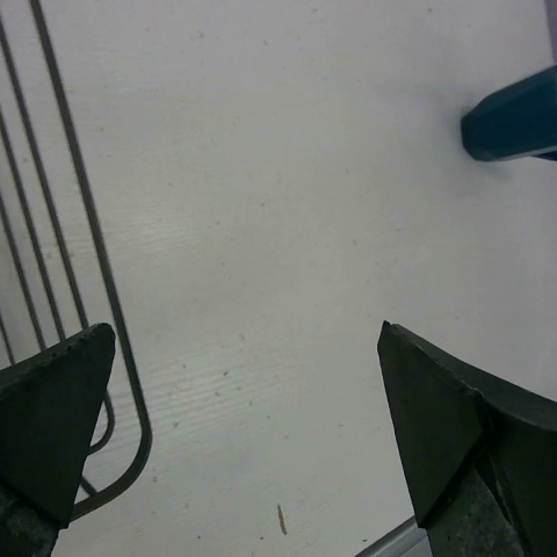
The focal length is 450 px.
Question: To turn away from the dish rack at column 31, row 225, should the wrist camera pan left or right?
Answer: Right

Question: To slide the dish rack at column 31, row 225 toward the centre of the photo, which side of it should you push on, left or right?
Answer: Left

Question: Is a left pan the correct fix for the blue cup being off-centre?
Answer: No

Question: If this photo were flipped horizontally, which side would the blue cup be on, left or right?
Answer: Left

